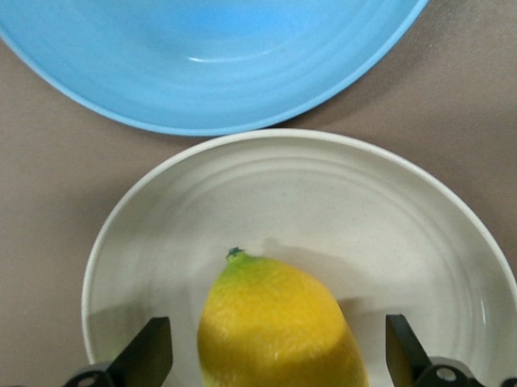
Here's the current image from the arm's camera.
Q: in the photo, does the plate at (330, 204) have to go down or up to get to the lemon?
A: Down
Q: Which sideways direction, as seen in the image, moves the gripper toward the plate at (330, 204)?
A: Right
